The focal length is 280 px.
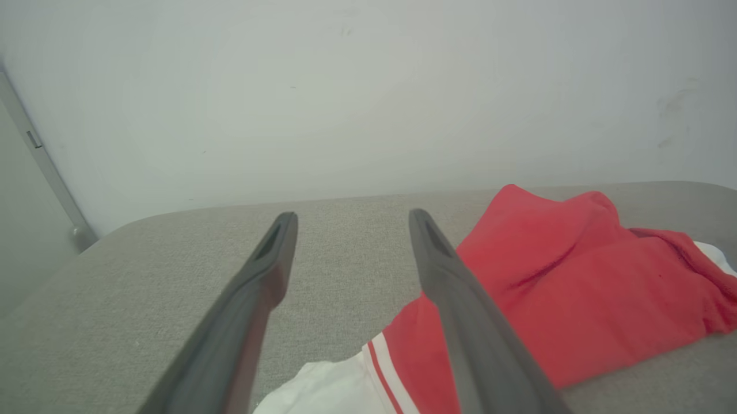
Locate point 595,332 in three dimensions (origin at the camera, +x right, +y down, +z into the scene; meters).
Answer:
(0.164, 0.096, 0.193)

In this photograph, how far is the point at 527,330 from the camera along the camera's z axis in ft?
0.653

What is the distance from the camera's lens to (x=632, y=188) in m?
0.464

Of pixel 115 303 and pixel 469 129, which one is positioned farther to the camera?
pixel 469 129

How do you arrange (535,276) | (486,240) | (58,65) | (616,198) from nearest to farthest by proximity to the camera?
(535,276) < (486,240) < (616,198) < (58,65)

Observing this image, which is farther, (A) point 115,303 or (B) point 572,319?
(A) point 115,303

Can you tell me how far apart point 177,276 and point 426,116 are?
502 millimetres

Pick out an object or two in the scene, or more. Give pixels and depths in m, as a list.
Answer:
- sleeve [322, 391]: 0.182 m

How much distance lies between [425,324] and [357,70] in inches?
18.76

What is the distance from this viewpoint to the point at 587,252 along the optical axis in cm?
25.5

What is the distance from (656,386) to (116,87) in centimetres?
83.2

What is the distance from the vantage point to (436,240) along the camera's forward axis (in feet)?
0.288

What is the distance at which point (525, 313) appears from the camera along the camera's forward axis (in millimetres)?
210

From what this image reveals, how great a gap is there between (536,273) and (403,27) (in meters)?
0.468

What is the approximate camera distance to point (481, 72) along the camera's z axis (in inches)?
21.57

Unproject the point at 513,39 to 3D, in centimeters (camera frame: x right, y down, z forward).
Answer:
(28.1, -30.2, 52.5)

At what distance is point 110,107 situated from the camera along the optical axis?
1.744 ft

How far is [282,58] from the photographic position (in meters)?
0.516
